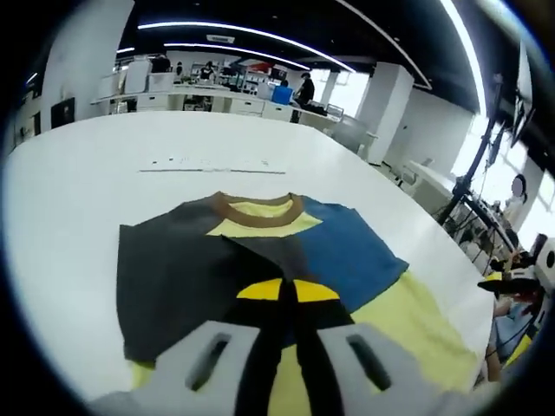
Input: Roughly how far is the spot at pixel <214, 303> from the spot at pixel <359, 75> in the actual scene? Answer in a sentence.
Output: distance from the spot at pixel <214, 303> to the spot at pixel <359, 75> is roughly 20.9 ft
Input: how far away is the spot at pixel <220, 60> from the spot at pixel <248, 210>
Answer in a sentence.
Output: A straight line from the spot at pixel <248, 210> to the spot at pixel <220, 60> would be 22.9 ft long.
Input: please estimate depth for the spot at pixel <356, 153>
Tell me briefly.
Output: The depth of the spot at pixel <356, 153> is 7.7 ft.
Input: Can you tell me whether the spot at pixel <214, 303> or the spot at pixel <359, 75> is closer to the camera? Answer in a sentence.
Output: Between the spot at pixel <214, 303> and the spot at pixel <359, 75>, the one that comes first in depth is the spot at pixel <214, 303>.
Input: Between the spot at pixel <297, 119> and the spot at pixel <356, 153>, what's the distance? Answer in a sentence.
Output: The distance separating the spot at pixel <297, 119> and the spot at pixel <356, 153> is roughly 3.6 ft.
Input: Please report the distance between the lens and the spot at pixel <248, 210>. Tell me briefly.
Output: The spot at pixel <248, 210> sits 0.8 ft from the camera.
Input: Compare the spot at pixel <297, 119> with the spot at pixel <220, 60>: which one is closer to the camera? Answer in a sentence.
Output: Checking the spot at pixel <297, 119> against the spot at pixel <220, 60>, the one with less depth is the spot at pixel <297, 119>.
